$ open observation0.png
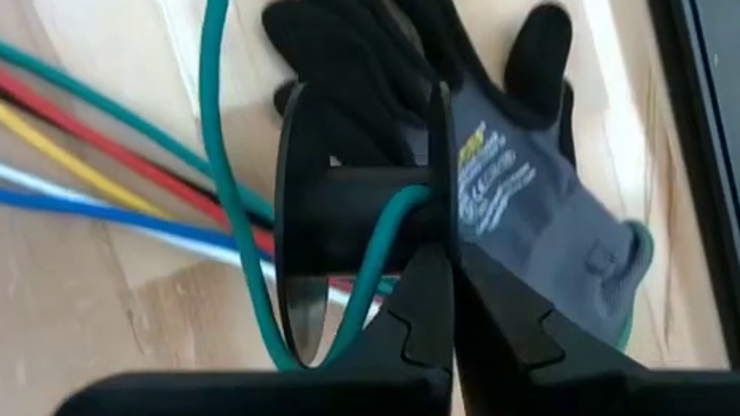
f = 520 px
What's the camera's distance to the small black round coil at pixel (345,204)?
roughly 11.9 cm
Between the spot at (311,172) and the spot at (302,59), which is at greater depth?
the spot at (302,59)
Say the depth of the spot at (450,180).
roughly 10.7 cm
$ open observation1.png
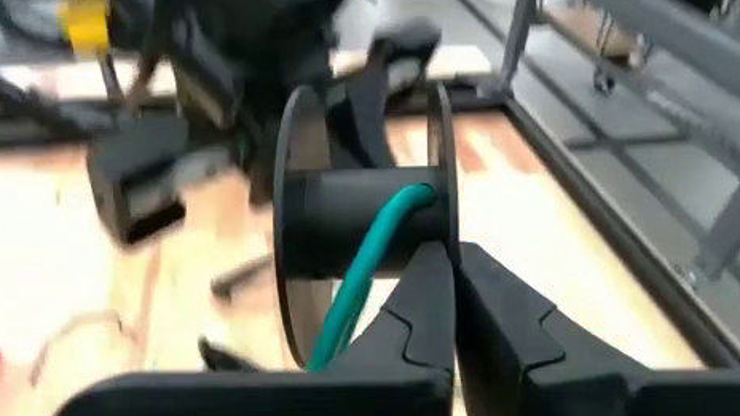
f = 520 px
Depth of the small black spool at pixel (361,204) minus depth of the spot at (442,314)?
roughly 5.3 cm
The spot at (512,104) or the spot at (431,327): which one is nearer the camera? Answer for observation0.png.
the spot at (431,327)
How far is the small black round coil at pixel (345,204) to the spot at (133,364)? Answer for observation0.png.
roughly 12.7 cm
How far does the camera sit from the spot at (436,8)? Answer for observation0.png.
roughly 22.5 cm
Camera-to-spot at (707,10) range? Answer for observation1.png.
roughly 262.5 cm
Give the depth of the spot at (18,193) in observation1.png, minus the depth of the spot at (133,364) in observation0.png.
29.8 cm
